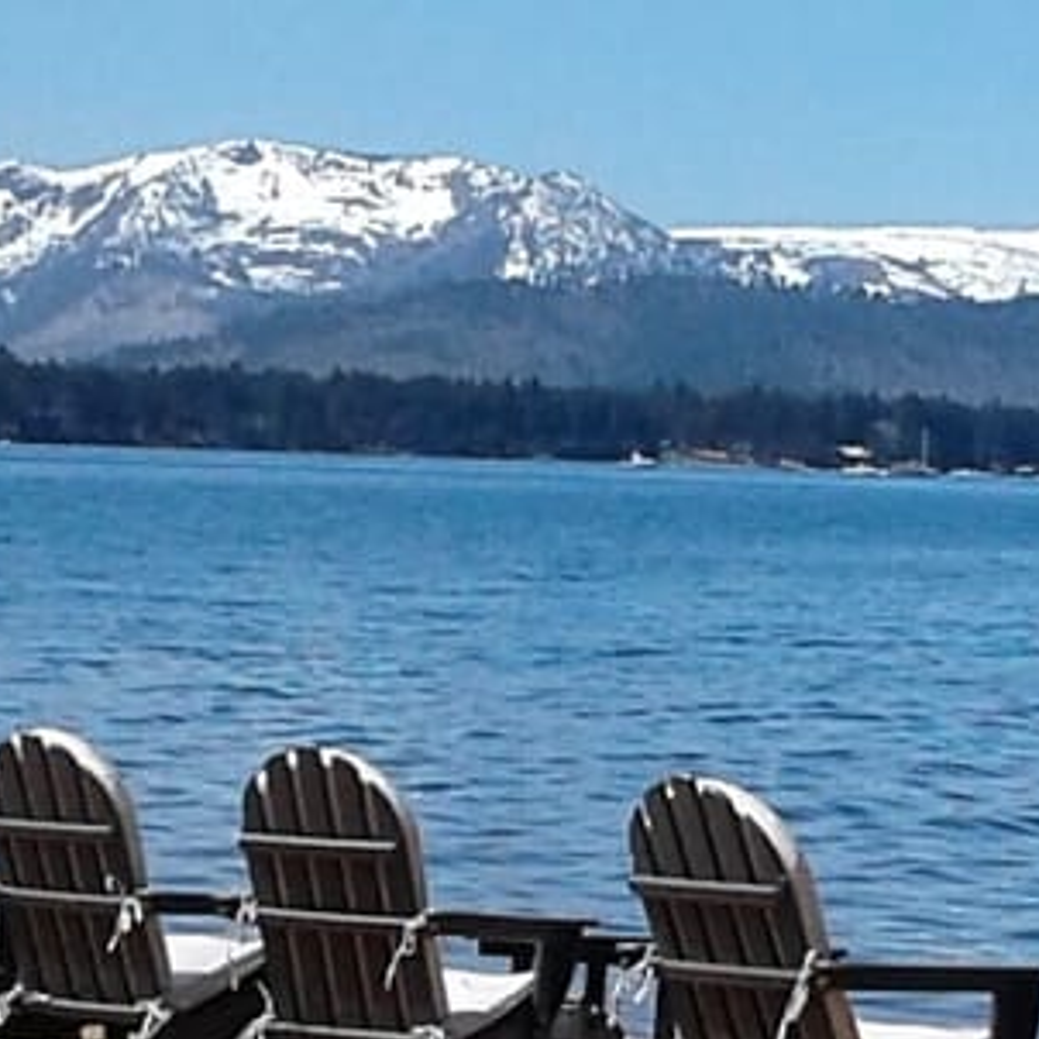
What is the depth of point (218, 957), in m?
11.85
